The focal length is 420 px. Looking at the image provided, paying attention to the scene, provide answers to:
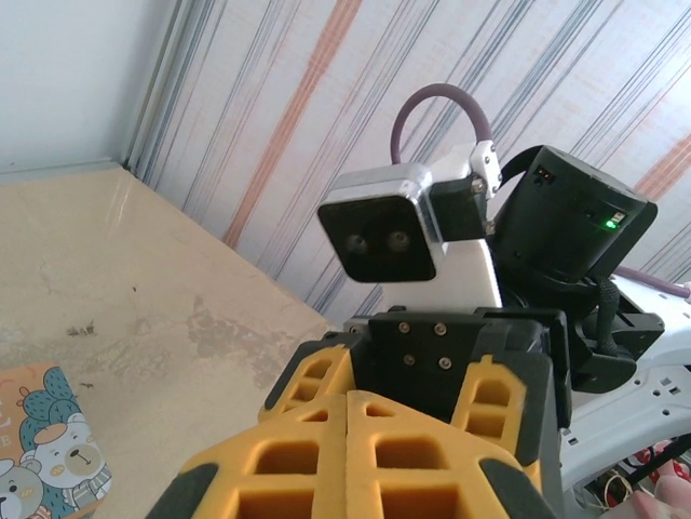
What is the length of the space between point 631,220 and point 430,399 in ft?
0.421

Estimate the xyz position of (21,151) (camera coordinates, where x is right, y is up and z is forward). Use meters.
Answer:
(-0.536, 0.175, 0.696)

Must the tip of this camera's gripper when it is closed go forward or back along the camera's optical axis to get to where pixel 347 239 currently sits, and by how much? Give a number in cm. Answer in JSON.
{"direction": "forward", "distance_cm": 7.0}

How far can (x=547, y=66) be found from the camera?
599 millimetres

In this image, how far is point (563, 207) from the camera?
0.197 meters

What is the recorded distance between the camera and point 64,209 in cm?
62.0

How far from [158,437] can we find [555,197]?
16.69 inches

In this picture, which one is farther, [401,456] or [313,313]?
[313,313]

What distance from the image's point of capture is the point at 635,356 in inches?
10.53

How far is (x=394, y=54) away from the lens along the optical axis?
653 mm

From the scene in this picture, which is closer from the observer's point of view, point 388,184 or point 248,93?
point 388,184

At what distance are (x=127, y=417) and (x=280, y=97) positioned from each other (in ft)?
1.789

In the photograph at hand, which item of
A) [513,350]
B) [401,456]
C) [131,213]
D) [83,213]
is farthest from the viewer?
[131,213]

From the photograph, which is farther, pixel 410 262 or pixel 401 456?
pixel 410 262

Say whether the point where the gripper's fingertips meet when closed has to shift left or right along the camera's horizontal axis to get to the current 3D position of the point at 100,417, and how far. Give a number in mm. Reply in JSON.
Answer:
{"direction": "left", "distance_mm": 239}

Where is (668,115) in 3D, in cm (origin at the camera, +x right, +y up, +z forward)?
(45.3, 19.6, 57.6)

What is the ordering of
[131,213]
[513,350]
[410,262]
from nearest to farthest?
[513,350] → [410,262] → [131,213]

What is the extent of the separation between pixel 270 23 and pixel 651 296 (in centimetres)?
66.8

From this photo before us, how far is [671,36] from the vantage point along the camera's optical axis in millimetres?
552

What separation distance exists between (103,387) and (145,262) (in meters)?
0.227

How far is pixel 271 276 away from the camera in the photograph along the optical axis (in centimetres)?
83.8

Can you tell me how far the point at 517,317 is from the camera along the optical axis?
161mm

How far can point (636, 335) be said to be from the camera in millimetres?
259

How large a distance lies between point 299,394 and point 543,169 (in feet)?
0.506

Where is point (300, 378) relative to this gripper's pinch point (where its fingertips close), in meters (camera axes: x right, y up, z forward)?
(-0.016, -0.013, 0.069)

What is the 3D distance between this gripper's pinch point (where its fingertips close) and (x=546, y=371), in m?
0.068

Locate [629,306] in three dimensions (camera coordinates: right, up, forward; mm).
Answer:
(200, -34, 288)
